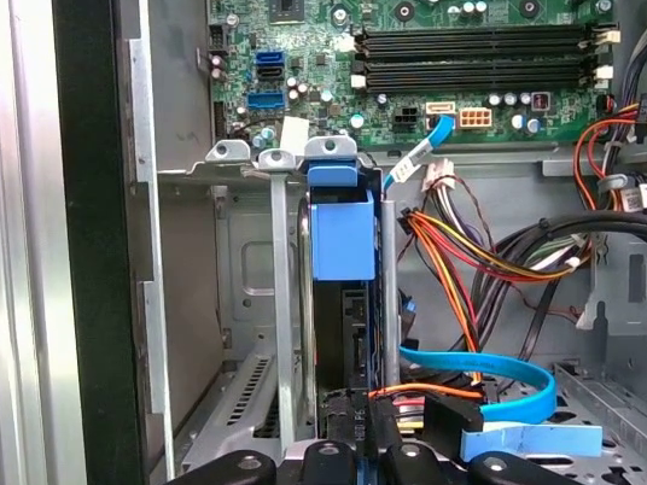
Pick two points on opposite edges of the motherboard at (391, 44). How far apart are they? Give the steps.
True size ≈ 24.0 cm
Opposite edges: (209, 44), (612, 44)
Size in the image = 612 − 209 = 403 px
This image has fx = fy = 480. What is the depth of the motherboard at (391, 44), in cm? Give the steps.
Distance from the camera = focal length × true size / size in the image = 480 × 24.0 / 403 = 28.6 cm
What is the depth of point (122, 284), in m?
0.149
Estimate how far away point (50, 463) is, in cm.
34.3
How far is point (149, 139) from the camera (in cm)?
15.2
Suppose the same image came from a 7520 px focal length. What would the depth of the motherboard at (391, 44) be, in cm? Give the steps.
Distance from the camera = focal length × true size / size in the image = 7520 × 24.0 / 403 = 447.8 cm
